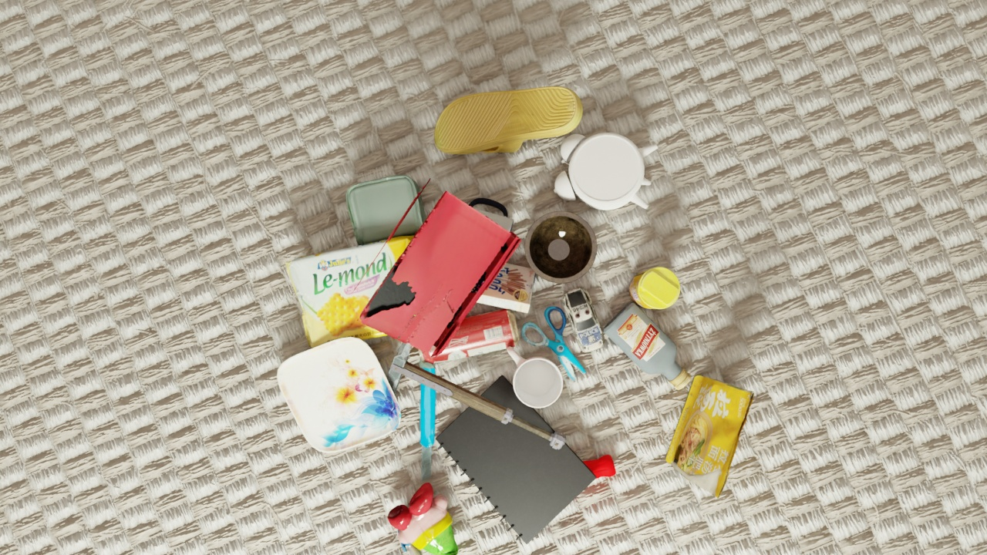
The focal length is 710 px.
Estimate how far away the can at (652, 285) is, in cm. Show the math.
Opposite edges: (629, 288), (681, 288)
Physical span across the line of sight ≈ 8.6 cm
Span in the image = 681 − 629 = 52 px
Distance from the camera = focal length × physical span ÷ span in the image = 710 × 8.6 ÷ 52 = 117.4 cm
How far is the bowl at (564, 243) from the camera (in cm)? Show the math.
Opposite edges: (524, 247), (597, 247)
Physical span across the line of sight ≈ 12.4 cm
Span in the image = 597 − 524 = 73 px
Distance from the camera = focal length × physical span ÷ span in the image = 710 × 12.4 ÷ 73 = 120.6 cm
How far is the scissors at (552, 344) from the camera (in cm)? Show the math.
Opposite edges: (544, 314), (586, 373)
Physical span across the line of sight ≈ 12.5 cm
Span in the image = √((586 − 544)² + (373 − 314)²) = 72 px
Distance from the camera = focal length × physical span ÷ span in the image = 710 × 12.5 ÷ 72 = 123.3 cm
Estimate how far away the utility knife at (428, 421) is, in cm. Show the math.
Opposite edges: (428, 362), (426, 481)
Physical span across the line of sight ≈ 20.6 cm
Span in the image = √((428 − 426)² + (481 − 362)²) = 119 px
Distance from the camera = focal length × physical span ÷ span in the image = 710 × 20.6 ÷ 119 = 122.9 cm
